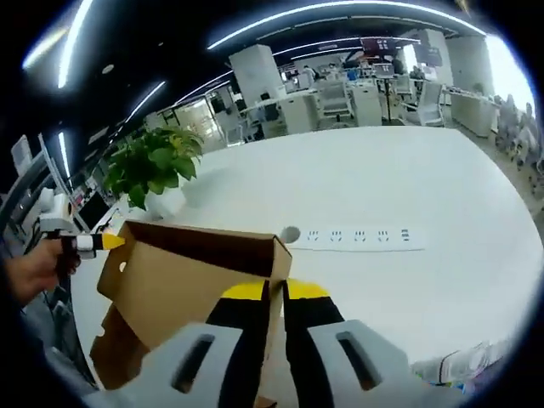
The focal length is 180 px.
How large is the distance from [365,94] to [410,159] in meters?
2.436

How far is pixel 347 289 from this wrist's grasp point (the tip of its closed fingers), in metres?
0.145

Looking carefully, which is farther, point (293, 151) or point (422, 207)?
point (293, 151)

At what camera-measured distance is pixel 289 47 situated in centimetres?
424.2

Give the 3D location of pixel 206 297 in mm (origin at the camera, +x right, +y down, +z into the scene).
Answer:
(-60, 88, 139)

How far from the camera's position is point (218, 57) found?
3856 mm

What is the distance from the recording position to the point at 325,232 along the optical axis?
311 millimetres

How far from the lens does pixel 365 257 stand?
0.797ft

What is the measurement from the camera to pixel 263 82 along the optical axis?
14.585ft

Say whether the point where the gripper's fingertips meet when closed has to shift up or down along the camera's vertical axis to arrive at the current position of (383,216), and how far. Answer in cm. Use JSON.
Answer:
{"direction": "up", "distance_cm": 2.7}

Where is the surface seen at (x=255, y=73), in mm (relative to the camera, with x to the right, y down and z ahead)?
(-520, -3802, 4340)

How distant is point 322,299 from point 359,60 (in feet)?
20.755

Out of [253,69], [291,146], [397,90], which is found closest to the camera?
[291,146]

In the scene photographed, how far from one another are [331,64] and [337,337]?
652.3 centimetres

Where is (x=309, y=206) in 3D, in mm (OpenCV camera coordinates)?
(79, 12, 379)

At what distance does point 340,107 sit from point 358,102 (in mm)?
311

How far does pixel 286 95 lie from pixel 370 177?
3.409 meters

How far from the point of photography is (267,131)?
390.1 centimetres

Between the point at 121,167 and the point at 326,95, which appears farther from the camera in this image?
the point at 326,95

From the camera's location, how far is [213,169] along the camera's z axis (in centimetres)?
77.4

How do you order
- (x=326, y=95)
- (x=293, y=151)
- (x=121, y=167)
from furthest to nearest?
1. (x=326, y=95)
2. (x=293, y=151)
3. (x=121, y=167)

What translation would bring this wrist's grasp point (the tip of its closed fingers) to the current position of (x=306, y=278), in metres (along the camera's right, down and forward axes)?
(0.040, 0.062, 0.125)

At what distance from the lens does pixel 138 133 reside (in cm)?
468.9

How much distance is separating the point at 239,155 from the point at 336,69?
5.623m

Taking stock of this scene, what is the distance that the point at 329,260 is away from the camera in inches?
10.39

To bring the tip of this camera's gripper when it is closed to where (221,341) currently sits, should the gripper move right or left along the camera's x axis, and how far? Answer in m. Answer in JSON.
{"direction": "left", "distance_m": 0.031}

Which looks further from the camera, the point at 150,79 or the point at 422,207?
the point at 150,79
